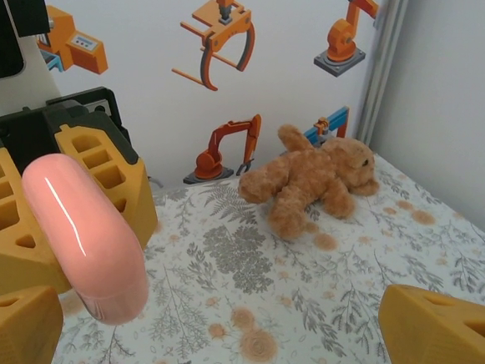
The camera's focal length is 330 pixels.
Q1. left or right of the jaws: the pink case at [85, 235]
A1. left

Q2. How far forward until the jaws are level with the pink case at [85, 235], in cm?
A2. 0.6 centimeters

